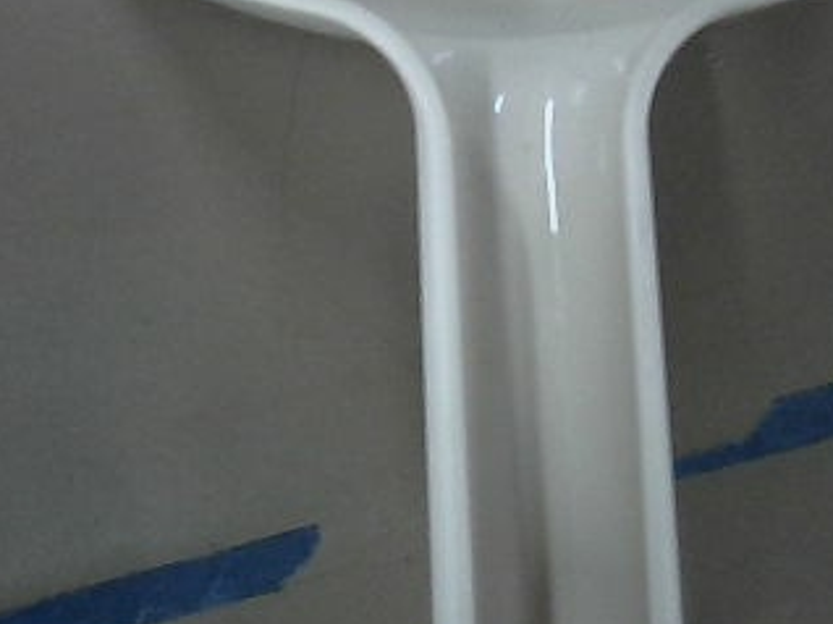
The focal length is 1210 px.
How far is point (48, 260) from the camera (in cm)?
22.8
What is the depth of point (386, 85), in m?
0.231
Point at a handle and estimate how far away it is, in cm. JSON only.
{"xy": [559, 609], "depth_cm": 15.2}
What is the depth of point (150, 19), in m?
0.230
